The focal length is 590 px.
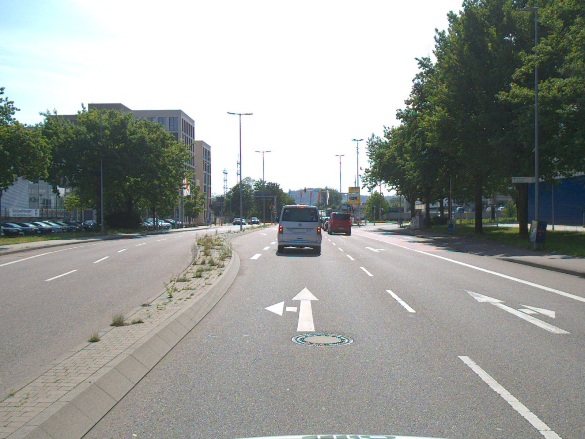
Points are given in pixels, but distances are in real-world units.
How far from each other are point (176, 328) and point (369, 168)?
70407 millimetres

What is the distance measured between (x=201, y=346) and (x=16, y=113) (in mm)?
34920

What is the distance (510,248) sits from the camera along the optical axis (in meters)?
27.3

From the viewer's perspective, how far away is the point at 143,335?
6773 millimetres

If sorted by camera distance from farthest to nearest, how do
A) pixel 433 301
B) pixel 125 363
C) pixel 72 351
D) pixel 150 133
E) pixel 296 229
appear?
pixel 150 133, pixel 296 229, pixel 433 301, pixel 72 351, pixel 125 363

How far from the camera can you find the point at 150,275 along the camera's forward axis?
51.8ft

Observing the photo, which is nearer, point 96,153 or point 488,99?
point 488,99

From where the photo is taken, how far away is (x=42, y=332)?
26.6ft

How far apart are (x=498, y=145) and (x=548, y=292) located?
22.4 metres

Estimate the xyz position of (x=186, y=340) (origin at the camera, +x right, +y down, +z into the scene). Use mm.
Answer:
(-1318, 1426, 7406)

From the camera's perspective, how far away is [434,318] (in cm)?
889

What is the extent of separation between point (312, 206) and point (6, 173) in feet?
64.8

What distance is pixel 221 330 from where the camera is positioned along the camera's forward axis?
7.95 meters

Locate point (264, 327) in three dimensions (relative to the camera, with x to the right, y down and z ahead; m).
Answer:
(-0.38, 1.43, 8.28)

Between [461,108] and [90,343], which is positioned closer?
[90,343]

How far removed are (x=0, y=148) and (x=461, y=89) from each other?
2635cm

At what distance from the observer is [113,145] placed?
52.8 m

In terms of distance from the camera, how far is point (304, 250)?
2670 cm

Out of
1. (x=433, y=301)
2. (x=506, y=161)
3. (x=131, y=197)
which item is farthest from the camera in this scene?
(x=131, y=197)

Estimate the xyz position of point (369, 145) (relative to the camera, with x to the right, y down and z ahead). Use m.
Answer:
(10.18, -9.32, 77.92)

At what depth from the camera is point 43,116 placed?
173 ft

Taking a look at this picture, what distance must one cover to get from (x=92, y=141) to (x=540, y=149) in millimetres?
37241

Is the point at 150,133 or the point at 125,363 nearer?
the point at 125,363
